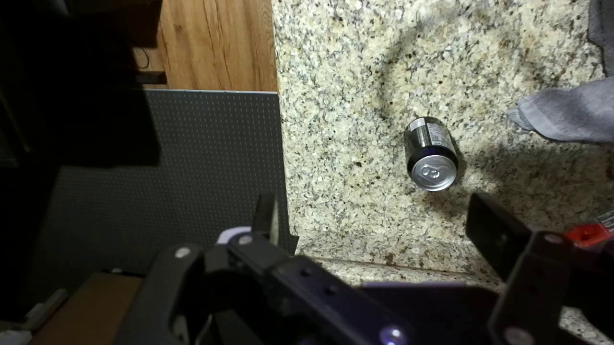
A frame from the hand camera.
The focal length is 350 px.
<question>The upright black can near (431, 154) width?
[A] 3.1 cm
[B] 6.7 cm
[C] 4.6 cm</question>
<answer>B</answer>
<question>Where along the depth axis is the grey towel near (575, 114), counting from the camera?
[A] 95.6 cm
[B] 44.3 cm</question>
<answer>B</answer>
<question>I'd like the distance from the camera to the desk near (345, 120).
[A] 26.3 cm
[B] 56.5 cm
[C] 38.5 cm
[D] 82.8 cm</question>
<answer>B</answer>
